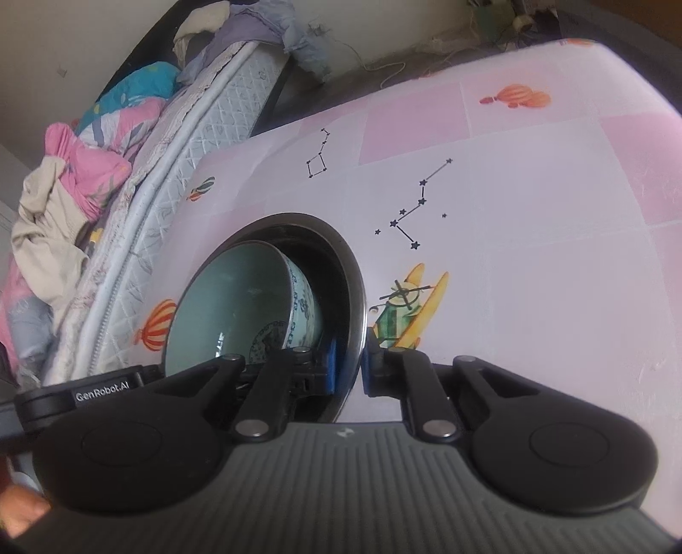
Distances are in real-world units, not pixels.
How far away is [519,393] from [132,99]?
1.530m

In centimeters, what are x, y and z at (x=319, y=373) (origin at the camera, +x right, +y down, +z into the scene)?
(-0.8, 3.5, 9.5)

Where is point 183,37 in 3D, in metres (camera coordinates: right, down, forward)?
(-0.791, -1.091, 1.127)

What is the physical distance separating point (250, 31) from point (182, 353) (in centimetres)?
127.7

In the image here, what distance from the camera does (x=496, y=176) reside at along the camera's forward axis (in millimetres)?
186

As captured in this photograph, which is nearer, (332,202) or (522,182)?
(522,182)

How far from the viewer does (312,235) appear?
16.4cm

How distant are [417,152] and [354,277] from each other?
0.143 metres

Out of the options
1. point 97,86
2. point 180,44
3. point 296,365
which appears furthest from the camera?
point 97,86

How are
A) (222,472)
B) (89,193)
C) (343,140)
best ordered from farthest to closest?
(89,193) > (343,140) > (222,472)

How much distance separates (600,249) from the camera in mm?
129

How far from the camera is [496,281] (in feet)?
0.513

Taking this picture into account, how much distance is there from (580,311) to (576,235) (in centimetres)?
4.4

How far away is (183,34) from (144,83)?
1.129 feet

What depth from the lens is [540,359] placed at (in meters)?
0.125

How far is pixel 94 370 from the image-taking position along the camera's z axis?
17.37 inches

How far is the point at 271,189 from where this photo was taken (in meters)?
0.318

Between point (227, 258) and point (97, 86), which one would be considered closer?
point (227, 258)

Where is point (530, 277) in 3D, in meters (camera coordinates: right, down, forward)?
(0.096, 0.009, 0.146)

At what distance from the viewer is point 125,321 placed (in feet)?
1.748

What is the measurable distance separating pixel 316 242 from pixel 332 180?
0.126 metres

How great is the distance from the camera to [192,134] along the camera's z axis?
752mm

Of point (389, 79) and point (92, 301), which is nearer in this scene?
point (92, 301)
